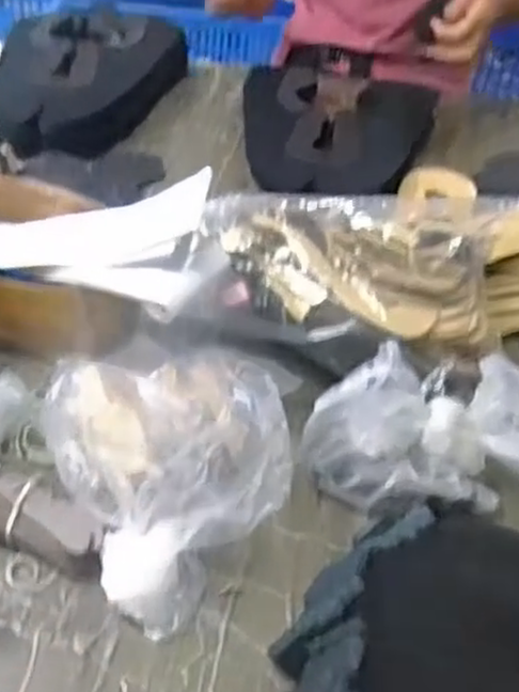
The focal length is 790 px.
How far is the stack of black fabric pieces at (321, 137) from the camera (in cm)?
101.6
